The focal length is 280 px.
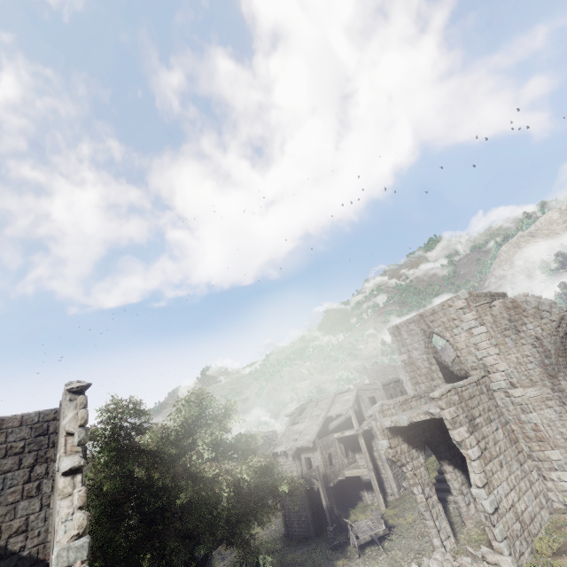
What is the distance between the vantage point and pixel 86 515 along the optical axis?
18.9 ft

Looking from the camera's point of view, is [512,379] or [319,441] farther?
[319,441]

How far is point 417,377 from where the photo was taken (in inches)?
747

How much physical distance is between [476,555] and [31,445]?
1739 cm

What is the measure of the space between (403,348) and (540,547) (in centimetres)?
1061

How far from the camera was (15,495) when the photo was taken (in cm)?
838

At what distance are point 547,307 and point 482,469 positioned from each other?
8.30 m

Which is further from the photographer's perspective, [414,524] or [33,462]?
[414,524]

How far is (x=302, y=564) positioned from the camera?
17.5m

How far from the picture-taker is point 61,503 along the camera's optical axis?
606 centimetres

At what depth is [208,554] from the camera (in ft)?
40.8

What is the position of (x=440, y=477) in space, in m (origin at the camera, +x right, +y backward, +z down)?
(10.62, -19.14, 13.13)

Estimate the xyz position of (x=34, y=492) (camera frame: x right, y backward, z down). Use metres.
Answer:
(-7.56, -8.62, 6.35)

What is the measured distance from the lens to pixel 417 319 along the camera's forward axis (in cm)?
1906

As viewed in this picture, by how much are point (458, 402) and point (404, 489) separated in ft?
46.4

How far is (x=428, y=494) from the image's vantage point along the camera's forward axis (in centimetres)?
1390

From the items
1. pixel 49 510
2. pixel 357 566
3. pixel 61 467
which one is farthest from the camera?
pixel 357 566

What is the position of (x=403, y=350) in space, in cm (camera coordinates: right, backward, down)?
(842, -1988, 469)

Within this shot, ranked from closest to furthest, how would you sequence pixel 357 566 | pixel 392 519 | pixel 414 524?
pixel 357 566
pixel 414 524
pixel 392 519

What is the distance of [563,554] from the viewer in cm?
1075

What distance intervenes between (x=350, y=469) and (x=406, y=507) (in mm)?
4687

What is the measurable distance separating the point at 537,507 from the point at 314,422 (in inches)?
593

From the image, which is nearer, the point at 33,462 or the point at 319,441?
the point at 33,462
